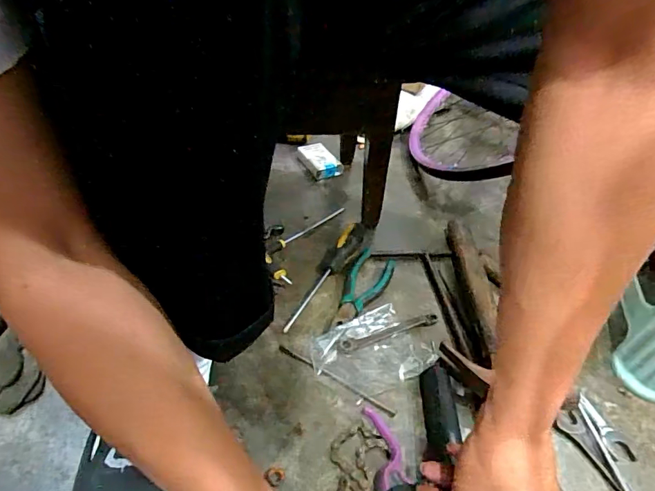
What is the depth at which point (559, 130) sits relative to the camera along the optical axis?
275mm

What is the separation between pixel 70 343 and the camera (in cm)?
24.0

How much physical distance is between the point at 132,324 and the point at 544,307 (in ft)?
0.856

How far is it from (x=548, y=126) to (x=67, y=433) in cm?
49.7

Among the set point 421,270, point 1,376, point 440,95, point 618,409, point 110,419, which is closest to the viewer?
point 110,419

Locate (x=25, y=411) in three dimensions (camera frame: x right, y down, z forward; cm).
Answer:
(-32.2, 17.8, 43.1)

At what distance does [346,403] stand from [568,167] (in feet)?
1.113

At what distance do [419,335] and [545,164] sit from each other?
1.118 feet

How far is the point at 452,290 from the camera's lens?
65.5cm

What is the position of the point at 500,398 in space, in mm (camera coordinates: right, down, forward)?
(122, 110, 326)

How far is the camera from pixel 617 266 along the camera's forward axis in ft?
0.902

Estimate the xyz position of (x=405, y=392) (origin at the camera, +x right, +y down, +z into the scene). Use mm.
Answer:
(89, 173, 522)

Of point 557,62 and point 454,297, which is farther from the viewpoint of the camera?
point 454,297

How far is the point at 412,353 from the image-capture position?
1.798ft

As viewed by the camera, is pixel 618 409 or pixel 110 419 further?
pixel 618 409

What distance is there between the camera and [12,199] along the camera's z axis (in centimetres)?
22.1

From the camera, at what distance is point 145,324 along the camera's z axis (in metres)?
0.269

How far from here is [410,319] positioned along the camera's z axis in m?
0.601

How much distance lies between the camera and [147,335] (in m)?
0.266

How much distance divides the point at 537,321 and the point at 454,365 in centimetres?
24.4

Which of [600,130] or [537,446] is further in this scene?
[537,446]

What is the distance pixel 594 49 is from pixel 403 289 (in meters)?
0.428

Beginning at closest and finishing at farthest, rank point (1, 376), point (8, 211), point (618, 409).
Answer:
point (8, 211), point (1, 376), point (618, 409)
